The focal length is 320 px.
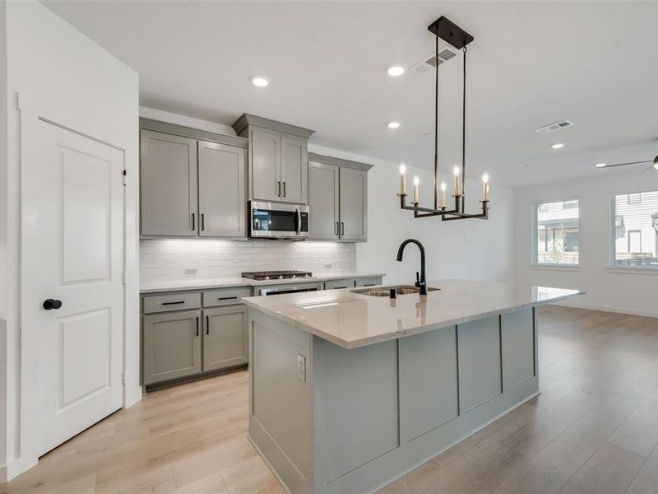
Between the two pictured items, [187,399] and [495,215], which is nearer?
[187,399]

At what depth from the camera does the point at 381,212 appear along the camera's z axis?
521 cm

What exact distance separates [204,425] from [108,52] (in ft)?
9.19

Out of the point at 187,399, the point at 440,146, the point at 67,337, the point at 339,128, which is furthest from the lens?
the point at 440,146

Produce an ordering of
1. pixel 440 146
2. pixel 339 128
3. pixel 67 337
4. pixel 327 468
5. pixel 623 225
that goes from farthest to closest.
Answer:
pixel 623 225, pixel 440 146, pixel 339 128, pixel 67 337, pixel 327 468

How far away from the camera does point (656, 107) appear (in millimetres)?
3201

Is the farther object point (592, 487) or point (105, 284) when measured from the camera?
point (105, 284)

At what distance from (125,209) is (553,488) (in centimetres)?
328

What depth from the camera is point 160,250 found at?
3.23 metres

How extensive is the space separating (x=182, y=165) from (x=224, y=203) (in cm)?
53

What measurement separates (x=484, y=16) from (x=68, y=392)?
3.57 meters

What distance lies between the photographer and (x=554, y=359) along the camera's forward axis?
3.58 metres

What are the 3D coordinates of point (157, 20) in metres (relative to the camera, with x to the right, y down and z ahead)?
(-1.09, -1.44, 1.99)

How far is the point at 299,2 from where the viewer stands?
1861 millimetres

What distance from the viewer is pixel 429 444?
1877 mm

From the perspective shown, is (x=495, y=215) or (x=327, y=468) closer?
(x=327, y=468)

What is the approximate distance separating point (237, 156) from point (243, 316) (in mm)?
1683

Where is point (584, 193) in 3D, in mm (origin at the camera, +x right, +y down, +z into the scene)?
(5189, -1079, 6464)

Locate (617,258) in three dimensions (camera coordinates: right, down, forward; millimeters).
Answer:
(5561, 214, 6144)

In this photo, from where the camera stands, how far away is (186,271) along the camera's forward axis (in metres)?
3.37

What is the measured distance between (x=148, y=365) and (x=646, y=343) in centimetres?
586

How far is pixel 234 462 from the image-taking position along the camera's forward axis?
1.85m

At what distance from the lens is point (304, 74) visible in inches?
103
